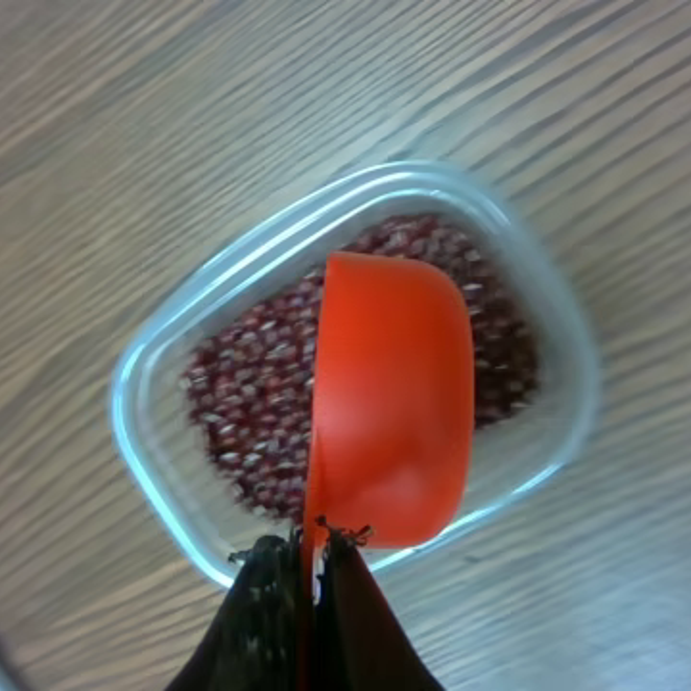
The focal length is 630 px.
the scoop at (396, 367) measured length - 54 millimetres
